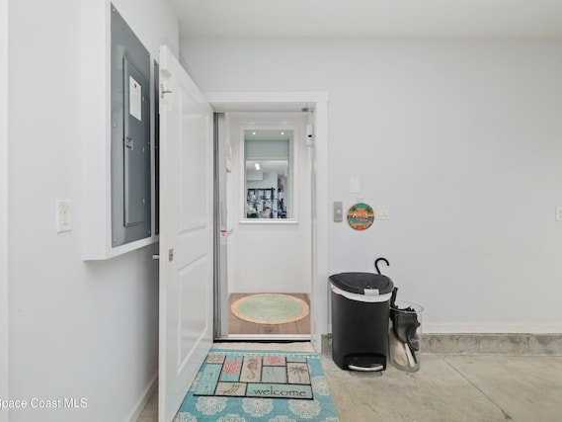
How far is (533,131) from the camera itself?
7.71ft

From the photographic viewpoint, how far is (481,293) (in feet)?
7.71

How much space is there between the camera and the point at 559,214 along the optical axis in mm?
2369

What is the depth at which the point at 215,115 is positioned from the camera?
240 centimetres

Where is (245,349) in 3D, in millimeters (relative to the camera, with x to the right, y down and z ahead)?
(-294, 1128, 2272)

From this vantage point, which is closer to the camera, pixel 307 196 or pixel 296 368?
pixel 296 368

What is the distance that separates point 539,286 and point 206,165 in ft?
9.35

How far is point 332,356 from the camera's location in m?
2.18

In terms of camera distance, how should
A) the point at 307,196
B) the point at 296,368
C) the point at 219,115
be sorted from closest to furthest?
the point at 296,368
the point at 219,115
the point at 307,196

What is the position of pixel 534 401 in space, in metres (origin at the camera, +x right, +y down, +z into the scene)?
(1.56, 1.18, 1.79)

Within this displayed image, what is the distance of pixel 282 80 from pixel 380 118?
0.84 m

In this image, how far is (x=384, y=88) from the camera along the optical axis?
2284 mm

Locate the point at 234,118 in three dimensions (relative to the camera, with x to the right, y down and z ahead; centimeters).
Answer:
(-59, -116, 348)

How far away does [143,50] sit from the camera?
4.72ft

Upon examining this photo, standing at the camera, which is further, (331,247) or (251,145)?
(251,145)

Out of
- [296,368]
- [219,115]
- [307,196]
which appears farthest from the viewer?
[307,196]

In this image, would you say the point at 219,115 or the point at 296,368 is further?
the point at 219,115

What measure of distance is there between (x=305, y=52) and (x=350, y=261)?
1.71 m

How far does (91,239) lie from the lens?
1054 millimetres

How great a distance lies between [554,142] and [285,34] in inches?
92.2

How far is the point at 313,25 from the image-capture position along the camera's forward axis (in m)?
2.08

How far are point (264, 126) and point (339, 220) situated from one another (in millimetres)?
1835

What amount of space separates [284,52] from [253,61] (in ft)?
0.86
